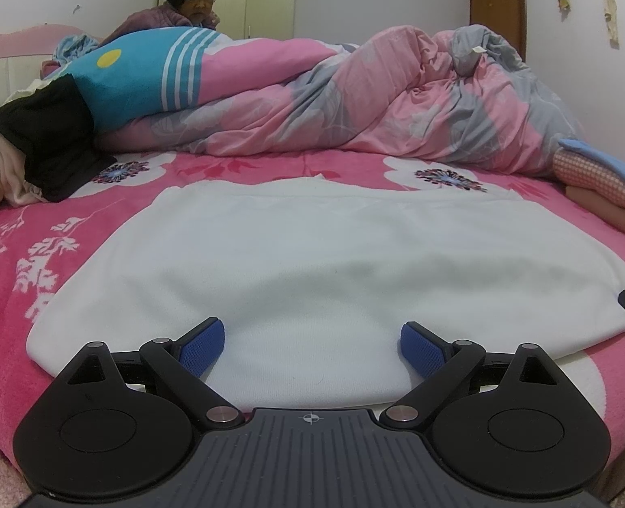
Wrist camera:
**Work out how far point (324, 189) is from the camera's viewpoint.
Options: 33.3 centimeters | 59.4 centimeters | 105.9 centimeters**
33.3 centimeters

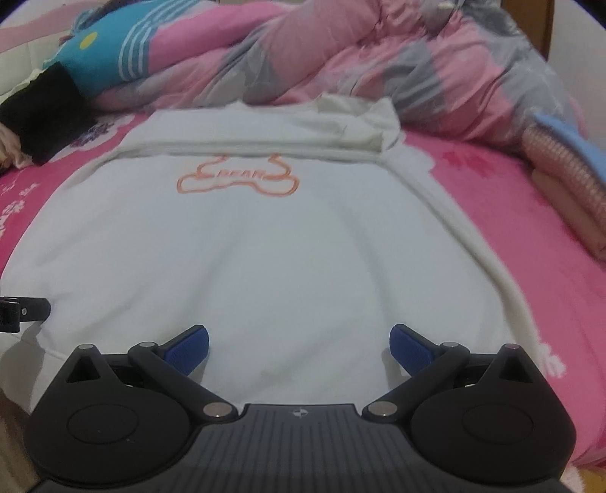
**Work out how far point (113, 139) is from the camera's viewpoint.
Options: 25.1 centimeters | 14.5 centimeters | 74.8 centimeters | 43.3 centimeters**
43.3 centimeters

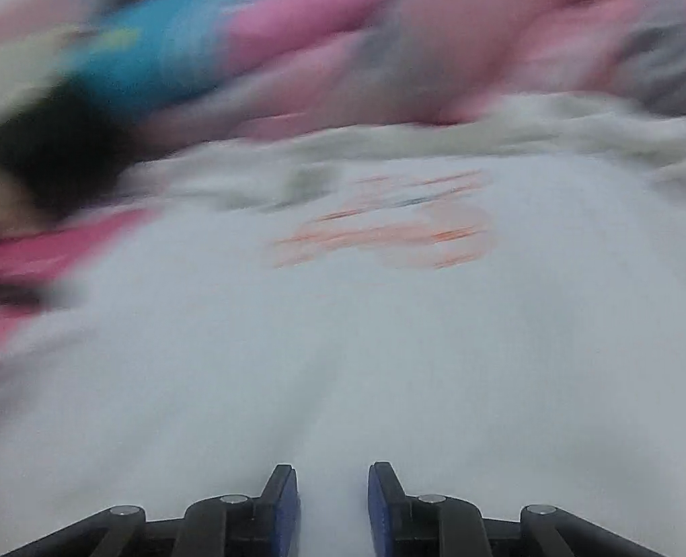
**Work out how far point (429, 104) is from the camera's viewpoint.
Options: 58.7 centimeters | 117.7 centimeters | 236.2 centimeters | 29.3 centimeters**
58.7 centimeters

